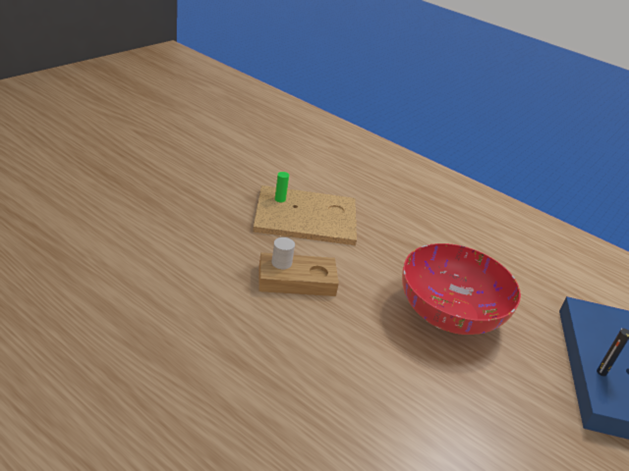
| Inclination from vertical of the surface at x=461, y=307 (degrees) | 90° |
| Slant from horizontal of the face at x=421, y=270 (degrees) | 53° |
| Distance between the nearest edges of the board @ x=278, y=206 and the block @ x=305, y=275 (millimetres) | 65 mm |
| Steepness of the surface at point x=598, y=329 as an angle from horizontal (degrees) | 0° |
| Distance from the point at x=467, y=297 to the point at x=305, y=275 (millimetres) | 228 mm |
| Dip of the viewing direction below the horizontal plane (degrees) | 35° |
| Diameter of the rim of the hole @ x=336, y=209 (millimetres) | 26 mm |
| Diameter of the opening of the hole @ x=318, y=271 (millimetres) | 25 mm |
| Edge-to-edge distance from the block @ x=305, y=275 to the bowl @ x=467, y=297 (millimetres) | 82 mm |
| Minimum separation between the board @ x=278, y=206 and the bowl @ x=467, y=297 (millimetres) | 105 mm |
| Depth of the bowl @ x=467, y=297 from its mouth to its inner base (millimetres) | 55 mm |
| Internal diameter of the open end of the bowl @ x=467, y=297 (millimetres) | 148 mm |
